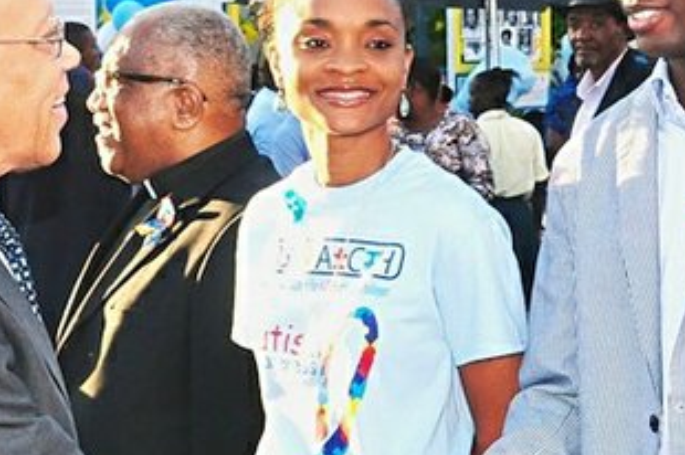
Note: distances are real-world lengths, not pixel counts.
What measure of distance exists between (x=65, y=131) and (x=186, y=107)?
1.01 metres

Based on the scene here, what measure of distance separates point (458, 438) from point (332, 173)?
0.60 m

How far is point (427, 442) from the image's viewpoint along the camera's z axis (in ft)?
11.8

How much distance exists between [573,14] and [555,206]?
5.91 m

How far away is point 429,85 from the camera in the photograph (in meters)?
10.2

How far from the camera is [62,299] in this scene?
204 inches

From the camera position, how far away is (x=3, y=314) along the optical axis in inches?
109

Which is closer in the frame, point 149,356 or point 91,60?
point 149,356

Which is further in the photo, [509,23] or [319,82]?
[509,23]

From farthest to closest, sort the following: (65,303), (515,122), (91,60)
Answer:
(515,122)
(91,60)
(65,303)

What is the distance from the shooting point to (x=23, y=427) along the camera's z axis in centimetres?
271

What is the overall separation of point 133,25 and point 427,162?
0.95m

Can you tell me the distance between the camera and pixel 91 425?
13.2 feet

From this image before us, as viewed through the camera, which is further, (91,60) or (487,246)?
(91,60)

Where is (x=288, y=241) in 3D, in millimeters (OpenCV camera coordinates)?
(-109, 29, 3797)

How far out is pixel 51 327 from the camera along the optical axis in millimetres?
5187

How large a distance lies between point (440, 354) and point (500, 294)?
16 centimetres

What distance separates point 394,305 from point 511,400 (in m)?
0.29

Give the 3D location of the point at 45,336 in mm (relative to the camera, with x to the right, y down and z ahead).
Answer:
(-469, 173, 2978)

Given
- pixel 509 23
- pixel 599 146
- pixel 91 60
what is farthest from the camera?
pixel 509 23

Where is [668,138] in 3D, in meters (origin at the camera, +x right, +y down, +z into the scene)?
(0.56, -0.16, 3.25)

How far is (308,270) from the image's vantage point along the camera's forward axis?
12.2 ft

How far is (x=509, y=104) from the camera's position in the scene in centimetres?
1489
